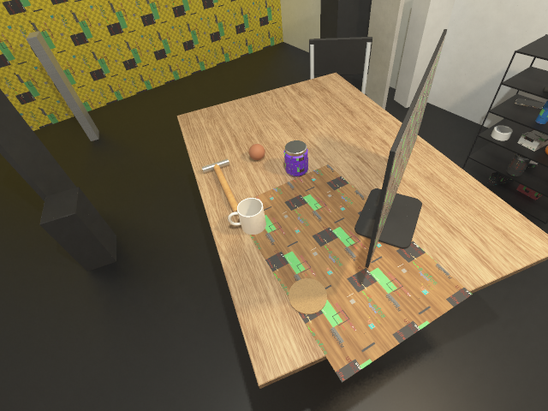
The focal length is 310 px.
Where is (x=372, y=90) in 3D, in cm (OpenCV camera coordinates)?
(79.9, -93.0, 249.2)

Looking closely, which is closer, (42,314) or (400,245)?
(400,245)

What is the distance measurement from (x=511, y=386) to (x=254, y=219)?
139.5 cm

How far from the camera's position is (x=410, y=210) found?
100.4 cm

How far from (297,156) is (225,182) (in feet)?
0.943

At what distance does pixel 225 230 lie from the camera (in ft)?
3.402

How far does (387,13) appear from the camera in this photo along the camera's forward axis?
2.062 metres

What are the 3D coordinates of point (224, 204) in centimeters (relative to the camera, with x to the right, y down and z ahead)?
(-17.9, -0.5, 112.4)

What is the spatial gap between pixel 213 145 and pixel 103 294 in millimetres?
1223

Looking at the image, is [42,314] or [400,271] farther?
[42,314]

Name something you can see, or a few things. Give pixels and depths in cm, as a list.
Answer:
- hammer (223,181): 117.1 cm
- monitor (402,204): 102.5 cm
- mug (251,222): 96.5 cm
- jar (296,157): 111.6 cm

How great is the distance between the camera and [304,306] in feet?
2.695

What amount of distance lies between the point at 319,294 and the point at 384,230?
297 mm

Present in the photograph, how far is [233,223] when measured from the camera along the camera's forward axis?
3.314 ft

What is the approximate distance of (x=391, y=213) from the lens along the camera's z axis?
1.002 m

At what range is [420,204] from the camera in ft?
3.337

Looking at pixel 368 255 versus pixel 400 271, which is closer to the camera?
pixel 368 255

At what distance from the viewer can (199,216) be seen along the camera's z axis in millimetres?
2249
